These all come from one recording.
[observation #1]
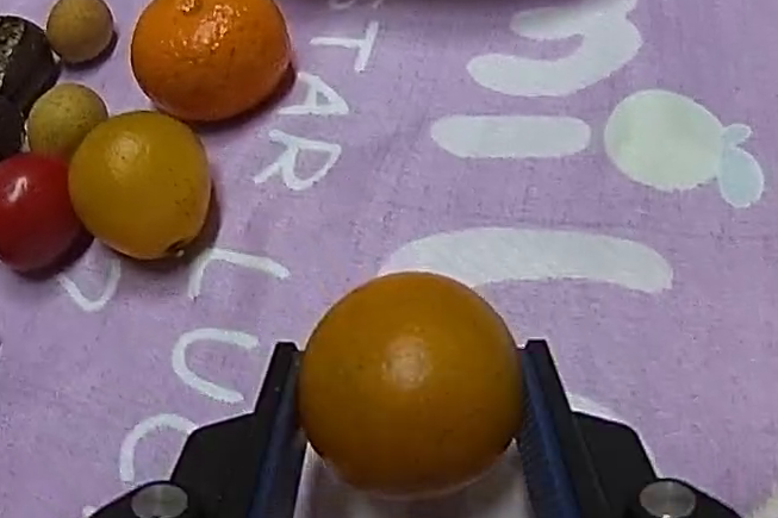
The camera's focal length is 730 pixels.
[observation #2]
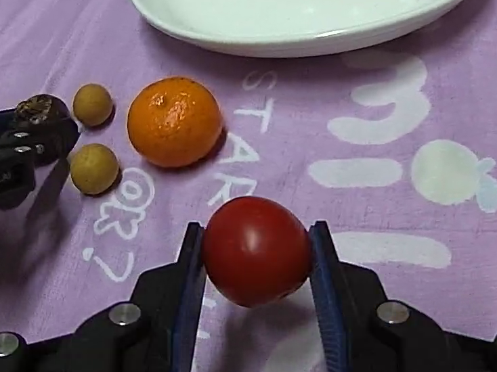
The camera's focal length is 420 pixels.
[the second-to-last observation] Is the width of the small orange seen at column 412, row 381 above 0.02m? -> yes
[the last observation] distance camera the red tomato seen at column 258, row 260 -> It's roughly 0.099m from the lens.
